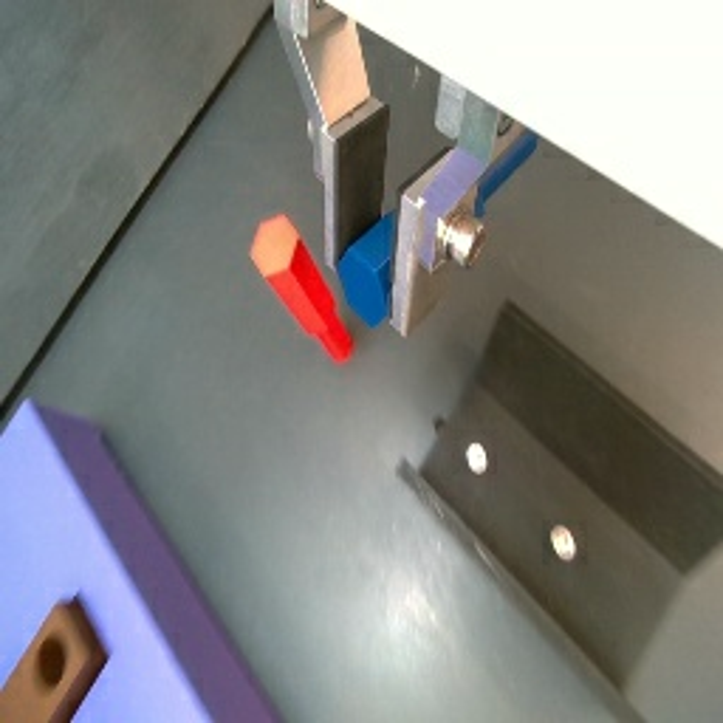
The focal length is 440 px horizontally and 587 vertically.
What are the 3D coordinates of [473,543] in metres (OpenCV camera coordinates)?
(0.052, 0.058, 0.190)

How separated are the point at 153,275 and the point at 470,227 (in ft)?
0.952

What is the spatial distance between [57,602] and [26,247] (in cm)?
21.1

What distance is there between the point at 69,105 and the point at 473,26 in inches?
13.87

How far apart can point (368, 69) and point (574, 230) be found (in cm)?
17.4

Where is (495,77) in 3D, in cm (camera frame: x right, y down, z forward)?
(2.4, -3.6, 7.3)

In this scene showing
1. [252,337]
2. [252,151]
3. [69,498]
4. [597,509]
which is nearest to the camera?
[597,509]

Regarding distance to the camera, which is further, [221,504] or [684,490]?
[221,504]

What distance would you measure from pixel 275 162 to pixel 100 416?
0.190 metres

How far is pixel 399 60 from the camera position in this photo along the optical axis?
322 mm

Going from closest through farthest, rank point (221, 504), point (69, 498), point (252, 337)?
point (69, 498), point (221, 504), point (252, 337)

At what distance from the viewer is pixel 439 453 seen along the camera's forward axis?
0.244 meters

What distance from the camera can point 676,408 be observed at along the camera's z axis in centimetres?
22.5

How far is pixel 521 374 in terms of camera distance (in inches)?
8.94

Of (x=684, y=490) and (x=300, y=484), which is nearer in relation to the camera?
(x=684, y=490)

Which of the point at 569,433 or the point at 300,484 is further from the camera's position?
the point at 300,484

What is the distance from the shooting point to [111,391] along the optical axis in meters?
0.323

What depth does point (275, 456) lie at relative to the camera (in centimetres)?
27.7

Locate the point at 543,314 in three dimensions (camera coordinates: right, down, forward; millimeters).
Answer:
(110, -21, 253)

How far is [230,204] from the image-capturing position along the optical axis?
0.333 meters

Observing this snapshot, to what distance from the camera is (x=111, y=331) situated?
1.101ft

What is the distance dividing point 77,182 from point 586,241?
0.356 metres

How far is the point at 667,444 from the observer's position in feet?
0.620
